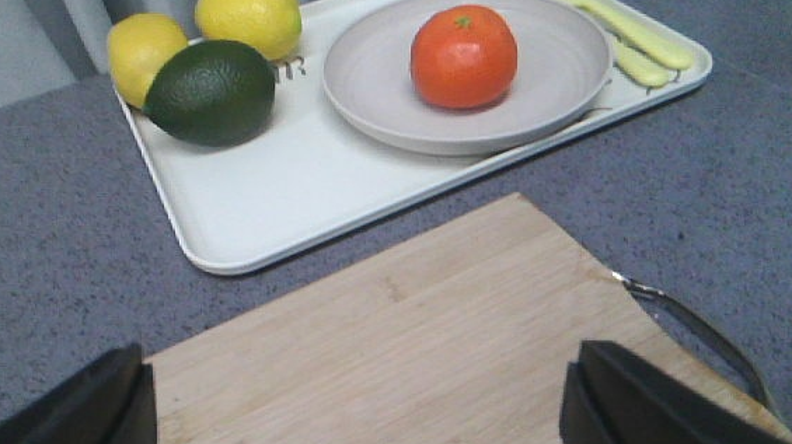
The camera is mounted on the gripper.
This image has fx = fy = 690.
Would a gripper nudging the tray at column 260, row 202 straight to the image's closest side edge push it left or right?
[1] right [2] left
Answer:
2
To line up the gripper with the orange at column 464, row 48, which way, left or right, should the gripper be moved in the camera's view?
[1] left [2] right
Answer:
2
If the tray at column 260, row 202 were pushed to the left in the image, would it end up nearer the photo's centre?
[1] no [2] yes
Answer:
1
